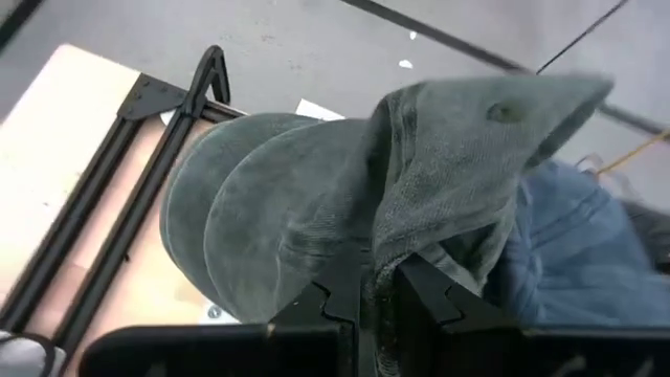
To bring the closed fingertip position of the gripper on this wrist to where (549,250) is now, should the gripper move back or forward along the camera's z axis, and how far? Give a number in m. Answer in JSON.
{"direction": "forward", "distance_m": 0.096}

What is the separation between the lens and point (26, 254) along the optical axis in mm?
344

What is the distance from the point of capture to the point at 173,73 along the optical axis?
1.34m

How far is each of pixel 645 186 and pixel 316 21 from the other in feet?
5.75

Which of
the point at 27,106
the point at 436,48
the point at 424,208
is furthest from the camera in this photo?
the point at 436,48

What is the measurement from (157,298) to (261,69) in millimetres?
1222

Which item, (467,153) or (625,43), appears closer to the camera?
(467,153)

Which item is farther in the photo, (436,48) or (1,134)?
(436,48)

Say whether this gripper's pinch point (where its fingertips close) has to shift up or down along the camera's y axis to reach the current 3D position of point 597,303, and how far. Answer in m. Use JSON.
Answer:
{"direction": "down", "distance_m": 0.047}

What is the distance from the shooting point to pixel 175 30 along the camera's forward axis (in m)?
1.39

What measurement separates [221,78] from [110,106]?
142 millimetres

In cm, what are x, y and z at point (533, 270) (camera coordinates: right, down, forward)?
(11.0, 4.4, 18.9)

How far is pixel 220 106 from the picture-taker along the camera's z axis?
1.397ft

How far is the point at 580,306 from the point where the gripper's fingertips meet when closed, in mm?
166

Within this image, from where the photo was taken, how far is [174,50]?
1.36 meters

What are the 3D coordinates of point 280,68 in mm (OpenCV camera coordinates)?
(-243, -521, 1429)

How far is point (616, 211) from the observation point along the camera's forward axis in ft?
0.73

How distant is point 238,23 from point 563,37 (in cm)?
167.1

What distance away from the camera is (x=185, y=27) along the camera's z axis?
1400 mm

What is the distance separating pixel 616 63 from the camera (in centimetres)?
181.2

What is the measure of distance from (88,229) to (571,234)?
1.458 ft

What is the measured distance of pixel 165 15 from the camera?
4.580 ft

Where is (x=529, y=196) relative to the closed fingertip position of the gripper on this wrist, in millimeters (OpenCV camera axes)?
(106, -16, 94)

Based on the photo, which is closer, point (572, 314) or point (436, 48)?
point (572, 314)

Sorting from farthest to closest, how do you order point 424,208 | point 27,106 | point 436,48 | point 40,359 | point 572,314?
point 436,48 → point 27,106 → point 40,359 → point 572,314 → point 424,208

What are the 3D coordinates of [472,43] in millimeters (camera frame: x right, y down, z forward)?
(664, -730, 1656)

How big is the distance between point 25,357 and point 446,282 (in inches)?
16.48
